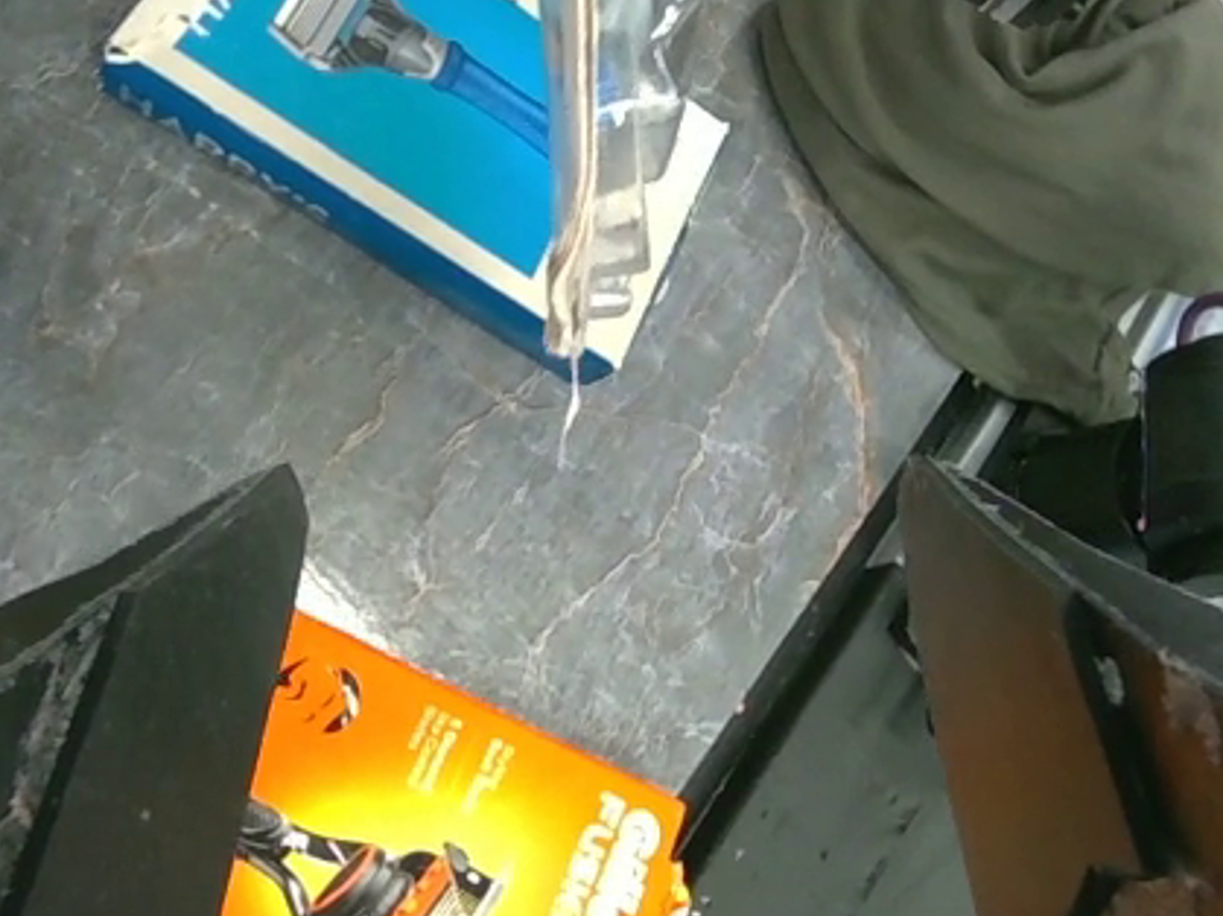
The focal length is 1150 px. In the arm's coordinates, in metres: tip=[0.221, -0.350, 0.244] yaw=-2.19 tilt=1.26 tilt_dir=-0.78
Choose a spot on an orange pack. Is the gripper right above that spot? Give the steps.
Orange pack: at (450, 879)
Going straight down, the gripper lands at: (264, 640)
Error right in the picture ≈ 0.056 m
Error up in the picture ≈ -0.067 m
Picture right, in the arm's axes = (cos(yaw), sin(yaw)) = (cos(-2.19), sin(-2.19)) = (-0.580, -0.814)
Picture up, in the arm's axes = (-sin(yaw), cos(yaw)) = (0.814, -0.580)
Move = error right × picture right + error up × picture up = 0.056 × (-0.580, -0.814) + (-0.067) × (0.814, -0.580) = (-0.087, -0.007) m
New position = tip + move = (0.221, -0.350) + (-0.087, -0.007) = (0.134, -0.357) m
Distance to move = √((-0.087)² + (-0.007)²) = 0.087 m
Lined up (within 0.02 m)? 0.087 ≥ 0.02, so no
